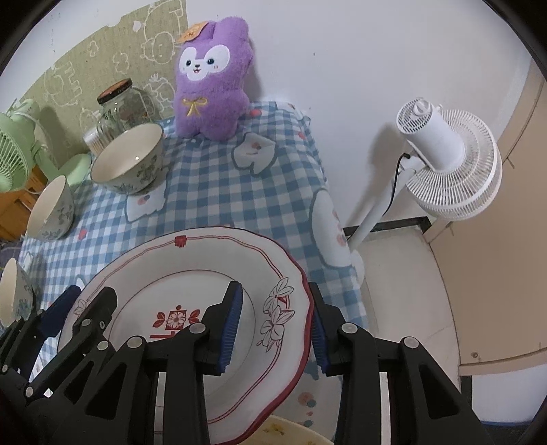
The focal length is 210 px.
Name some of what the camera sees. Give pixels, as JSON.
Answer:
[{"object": "pale yellowish dish", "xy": [291, 433]}]

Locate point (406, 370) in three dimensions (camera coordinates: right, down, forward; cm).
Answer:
(4.9, 4.9, 5.3)

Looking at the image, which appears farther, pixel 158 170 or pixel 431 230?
pixel 431 230

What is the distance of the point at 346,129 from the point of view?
0.466 meters

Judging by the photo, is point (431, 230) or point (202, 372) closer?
point (202, 372)

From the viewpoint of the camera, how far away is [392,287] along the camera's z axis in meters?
0.902

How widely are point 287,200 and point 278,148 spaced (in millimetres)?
86

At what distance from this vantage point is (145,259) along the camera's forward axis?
0.450 feet

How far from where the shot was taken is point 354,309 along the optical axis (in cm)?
18.7

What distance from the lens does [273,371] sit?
0.088 metres

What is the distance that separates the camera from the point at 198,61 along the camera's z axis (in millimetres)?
219

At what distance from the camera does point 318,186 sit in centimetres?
25.2

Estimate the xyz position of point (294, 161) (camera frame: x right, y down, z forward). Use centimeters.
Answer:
(3.0, -9.9, 27.0)

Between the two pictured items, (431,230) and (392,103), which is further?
(431,230)

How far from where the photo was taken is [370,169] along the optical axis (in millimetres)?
608

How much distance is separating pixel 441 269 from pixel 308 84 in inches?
45.33

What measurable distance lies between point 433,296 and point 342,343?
1.180 meters

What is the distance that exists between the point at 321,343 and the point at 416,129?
0.392m
